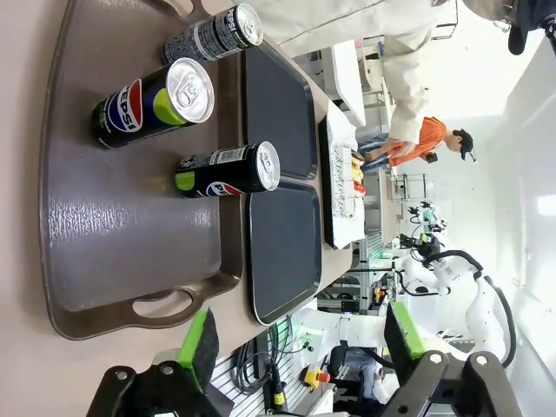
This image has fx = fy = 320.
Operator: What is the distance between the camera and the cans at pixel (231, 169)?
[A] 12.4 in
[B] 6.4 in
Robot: [A] 12.4 in
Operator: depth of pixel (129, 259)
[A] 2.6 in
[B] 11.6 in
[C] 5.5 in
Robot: [B] 11.6 in
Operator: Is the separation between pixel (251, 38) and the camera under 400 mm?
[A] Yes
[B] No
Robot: [A] Yes
